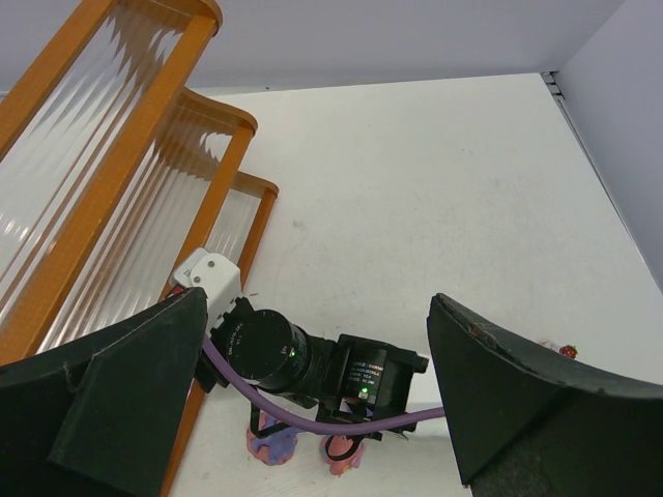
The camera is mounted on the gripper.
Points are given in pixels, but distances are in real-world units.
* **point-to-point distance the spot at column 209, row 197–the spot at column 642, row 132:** 82.0cm
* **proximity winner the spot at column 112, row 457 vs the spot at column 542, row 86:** the spot at column 112, row 457
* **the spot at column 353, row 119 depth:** 73.3cm
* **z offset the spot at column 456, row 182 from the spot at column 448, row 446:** 17.6cm
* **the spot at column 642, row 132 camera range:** 77.3cm
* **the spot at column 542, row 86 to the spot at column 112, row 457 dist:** 102.1cm
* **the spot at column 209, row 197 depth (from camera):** 45.0cm
